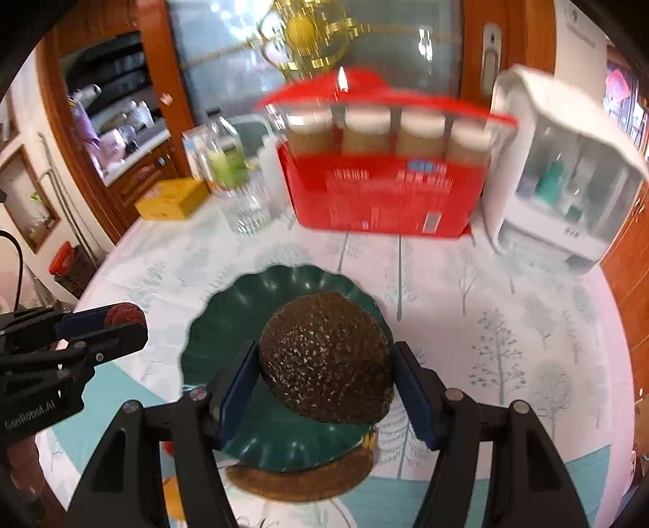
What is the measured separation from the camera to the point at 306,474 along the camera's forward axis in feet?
0.554

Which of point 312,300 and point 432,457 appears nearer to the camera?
point 312,300

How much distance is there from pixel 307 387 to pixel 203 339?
0.754ft

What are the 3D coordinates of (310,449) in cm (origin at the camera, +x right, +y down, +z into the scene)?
(-1.4, 16.0, 19.3)

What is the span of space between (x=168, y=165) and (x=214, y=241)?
134.5 centimetres

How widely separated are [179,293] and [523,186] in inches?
20.76

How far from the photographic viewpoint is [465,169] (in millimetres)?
247

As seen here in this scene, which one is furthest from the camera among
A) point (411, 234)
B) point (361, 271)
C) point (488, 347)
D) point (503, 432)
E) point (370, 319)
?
point (411, 234)

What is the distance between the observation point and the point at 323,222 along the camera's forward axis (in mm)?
376

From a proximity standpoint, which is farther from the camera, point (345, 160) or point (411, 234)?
point (411, 234)

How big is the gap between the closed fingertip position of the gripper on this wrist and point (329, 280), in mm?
178

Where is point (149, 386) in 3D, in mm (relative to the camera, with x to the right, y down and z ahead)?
(-236, 143, 247)

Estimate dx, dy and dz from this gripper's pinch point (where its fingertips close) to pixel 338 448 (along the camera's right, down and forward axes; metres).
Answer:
(0.011, 0.116, 0.057)

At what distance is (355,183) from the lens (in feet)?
0.983

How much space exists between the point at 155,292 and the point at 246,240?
183 mm

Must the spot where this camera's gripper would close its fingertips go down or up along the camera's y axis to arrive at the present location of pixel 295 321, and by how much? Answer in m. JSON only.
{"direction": "up", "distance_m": 0.019}

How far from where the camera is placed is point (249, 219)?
1.288ft

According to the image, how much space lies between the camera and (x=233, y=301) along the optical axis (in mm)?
302

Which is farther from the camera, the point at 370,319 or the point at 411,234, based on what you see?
the point at 411,234

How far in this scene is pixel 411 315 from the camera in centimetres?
29.1

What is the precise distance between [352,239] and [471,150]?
22.1cm

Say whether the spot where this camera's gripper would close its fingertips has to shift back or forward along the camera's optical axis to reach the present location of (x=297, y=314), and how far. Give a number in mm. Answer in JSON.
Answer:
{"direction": "back", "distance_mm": 26}

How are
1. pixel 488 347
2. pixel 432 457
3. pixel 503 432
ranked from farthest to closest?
pixel 488 347
pixel 432 457
pixel 503 432

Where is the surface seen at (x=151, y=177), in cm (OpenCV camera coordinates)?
(-105.1, -61.4, 113.3)

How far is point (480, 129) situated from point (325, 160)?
0.204 m

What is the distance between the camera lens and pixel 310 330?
9.7 centimetres

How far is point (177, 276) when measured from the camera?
36.2 cm
